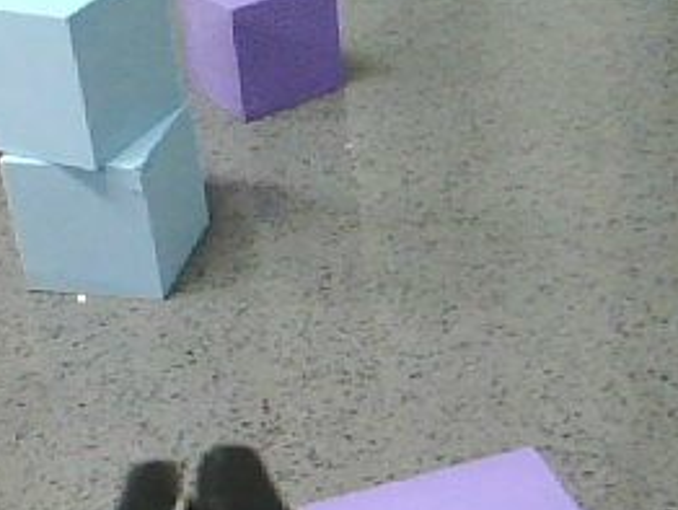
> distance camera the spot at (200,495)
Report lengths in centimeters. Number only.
10.6
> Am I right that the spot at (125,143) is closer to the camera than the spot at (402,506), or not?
No
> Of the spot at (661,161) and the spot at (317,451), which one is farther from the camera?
spot at (661,161)
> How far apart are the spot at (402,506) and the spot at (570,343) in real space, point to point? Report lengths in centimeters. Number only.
16.7
